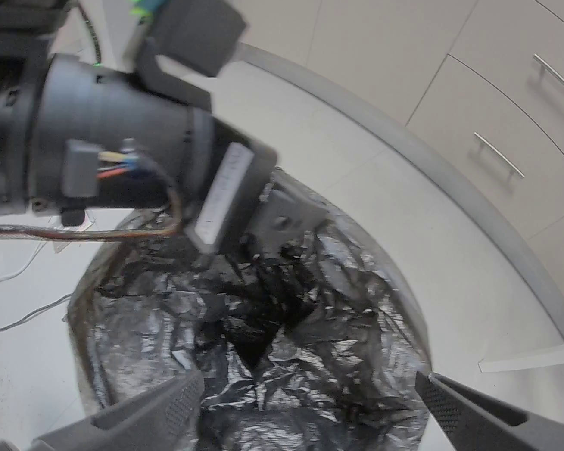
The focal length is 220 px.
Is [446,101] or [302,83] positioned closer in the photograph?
[446,101]

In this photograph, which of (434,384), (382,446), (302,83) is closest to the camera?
(434,384)

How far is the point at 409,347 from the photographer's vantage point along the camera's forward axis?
0.11 meters

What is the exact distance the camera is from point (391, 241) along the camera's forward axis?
1.524 feet

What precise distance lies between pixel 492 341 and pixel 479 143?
48.1cm

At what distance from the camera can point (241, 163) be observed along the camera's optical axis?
84mm

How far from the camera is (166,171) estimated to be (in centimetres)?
8.5

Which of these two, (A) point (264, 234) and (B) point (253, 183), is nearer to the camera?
(B) point (253, 183)

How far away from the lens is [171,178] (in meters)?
0.09

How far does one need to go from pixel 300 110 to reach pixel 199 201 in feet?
2.38

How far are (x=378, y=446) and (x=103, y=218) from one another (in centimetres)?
58.0

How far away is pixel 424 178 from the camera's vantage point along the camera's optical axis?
24.11 inches

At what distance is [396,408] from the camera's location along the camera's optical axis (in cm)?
9.9

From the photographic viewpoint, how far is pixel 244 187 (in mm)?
86

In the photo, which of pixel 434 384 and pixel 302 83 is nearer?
pixel 434 384

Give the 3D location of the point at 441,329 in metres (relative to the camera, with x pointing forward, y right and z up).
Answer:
(0.360, 0.333, -0.207)

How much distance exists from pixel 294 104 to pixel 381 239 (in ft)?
1.79

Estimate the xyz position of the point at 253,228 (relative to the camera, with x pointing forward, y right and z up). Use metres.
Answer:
(0.103, -0.013, -0.001)

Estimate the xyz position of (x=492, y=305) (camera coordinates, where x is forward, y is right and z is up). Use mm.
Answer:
(397, 539, -183)

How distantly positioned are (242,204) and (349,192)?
48.1cm

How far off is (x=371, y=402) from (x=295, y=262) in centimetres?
11.9

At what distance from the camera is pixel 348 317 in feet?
0.49

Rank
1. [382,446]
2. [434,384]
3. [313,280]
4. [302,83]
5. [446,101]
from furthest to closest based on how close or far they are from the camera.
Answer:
1. [302,83]
2. [446,101]
3. [313,280]
4. [382,446]
5. [434,384]
